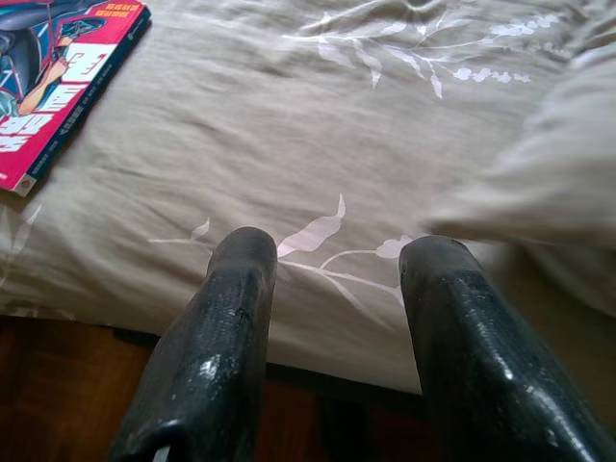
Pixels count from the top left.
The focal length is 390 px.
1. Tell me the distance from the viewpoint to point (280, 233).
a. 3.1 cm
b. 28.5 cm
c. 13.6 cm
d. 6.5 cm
b
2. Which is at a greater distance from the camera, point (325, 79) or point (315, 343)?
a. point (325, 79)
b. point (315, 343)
a
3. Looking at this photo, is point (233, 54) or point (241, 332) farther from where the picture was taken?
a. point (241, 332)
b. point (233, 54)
b
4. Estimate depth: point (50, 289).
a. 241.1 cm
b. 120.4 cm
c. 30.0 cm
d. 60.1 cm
c
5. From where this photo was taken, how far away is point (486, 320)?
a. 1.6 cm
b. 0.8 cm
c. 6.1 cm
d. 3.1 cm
c
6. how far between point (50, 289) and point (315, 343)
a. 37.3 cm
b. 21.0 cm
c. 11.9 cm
b
